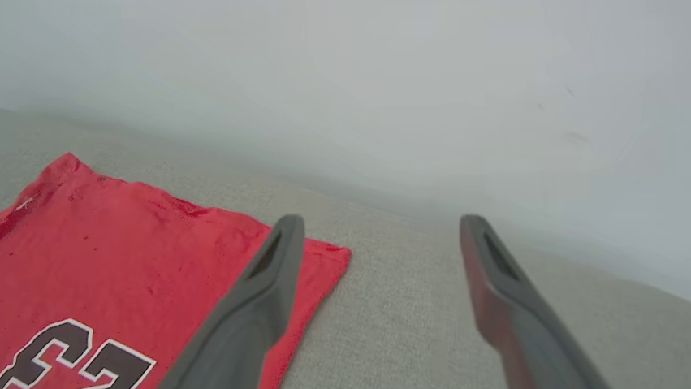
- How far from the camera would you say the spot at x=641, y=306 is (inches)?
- Close to 14.0 inches.
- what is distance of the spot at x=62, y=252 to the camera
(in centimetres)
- It's about 36.2 centimetres away.
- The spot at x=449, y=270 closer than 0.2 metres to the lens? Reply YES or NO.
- NO
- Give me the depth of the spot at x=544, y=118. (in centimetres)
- I'd estimate 43.2 centimetres.
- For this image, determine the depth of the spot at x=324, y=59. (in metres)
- 0.487 metres, roughly.
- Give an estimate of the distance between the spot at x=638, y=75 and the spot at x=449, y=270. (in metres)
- 0.271 metres
